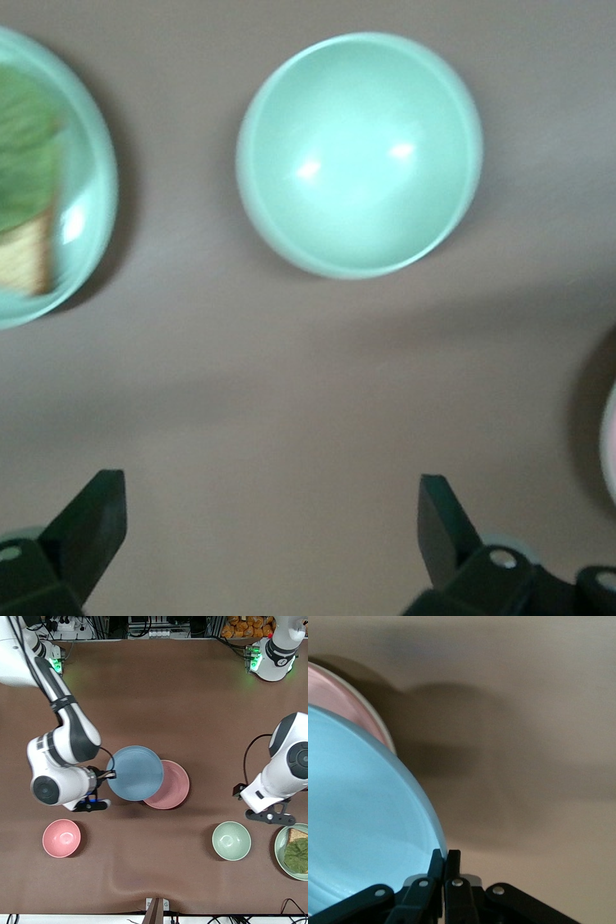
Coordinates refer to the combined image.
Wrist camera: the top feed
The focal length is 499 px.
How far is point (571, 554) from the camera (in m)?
0.382
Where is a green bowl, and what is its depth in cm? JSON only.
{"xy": [360, 154], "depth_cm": 32.8}
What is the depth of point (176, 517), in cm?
39.7
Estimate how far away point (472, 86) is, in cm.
32.4
